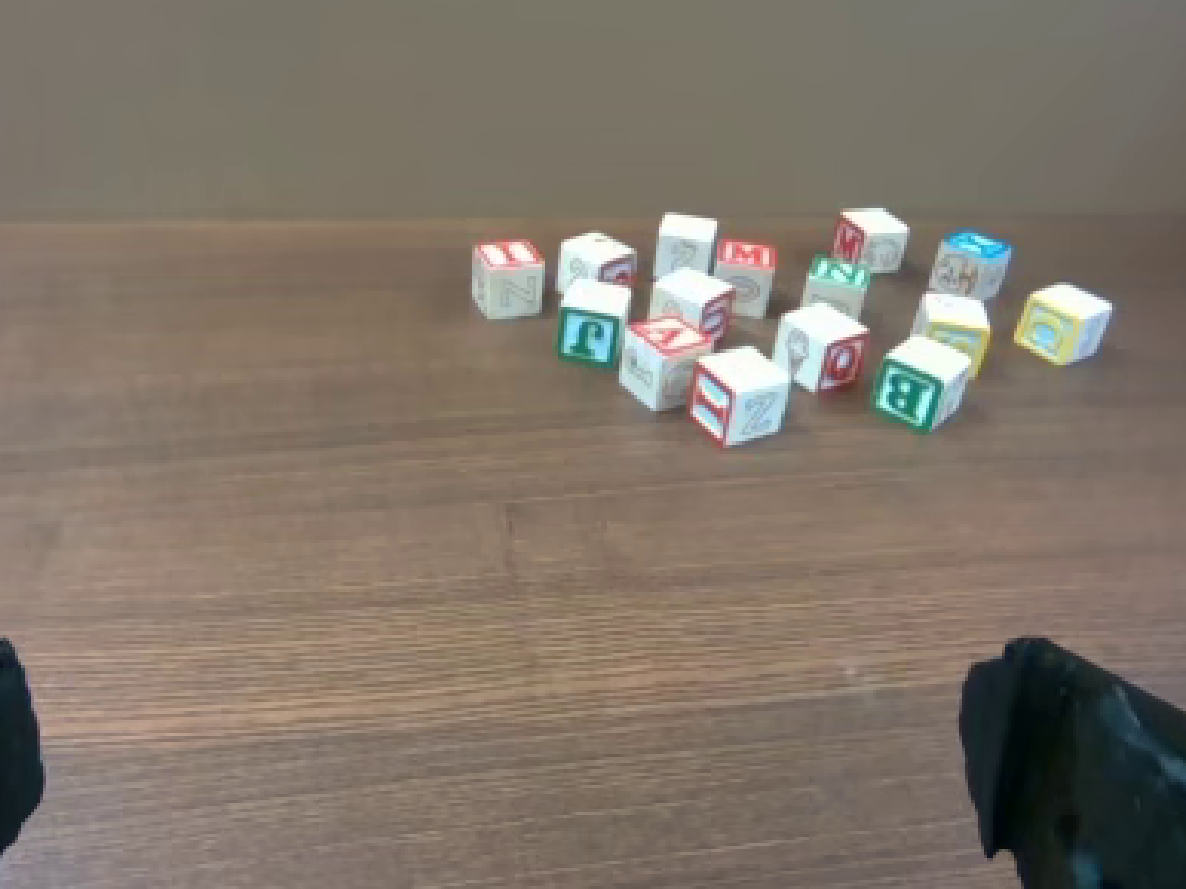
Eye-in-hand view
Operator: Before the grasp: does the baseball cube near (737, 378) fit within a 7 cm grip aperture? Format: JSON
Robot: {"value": true}
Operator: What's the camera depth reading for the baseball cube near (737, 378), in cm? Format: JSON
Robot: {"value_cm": 42.4}
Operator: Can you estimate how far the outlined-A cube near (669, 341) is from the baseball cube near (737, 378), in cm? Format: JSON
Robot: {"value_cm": 3.9}
